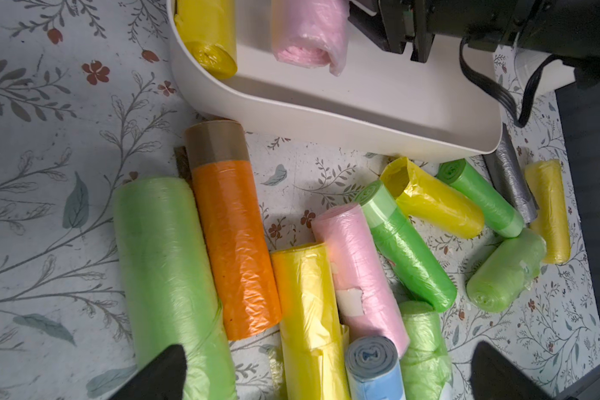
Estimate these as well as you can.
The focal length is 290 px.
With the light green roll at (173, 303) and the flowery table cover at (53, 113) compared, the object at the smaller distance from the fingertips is the light green roll.
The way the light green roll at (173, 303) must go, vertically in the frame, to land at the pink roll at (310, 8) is up.
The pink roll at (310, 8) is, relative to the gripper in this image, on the left.
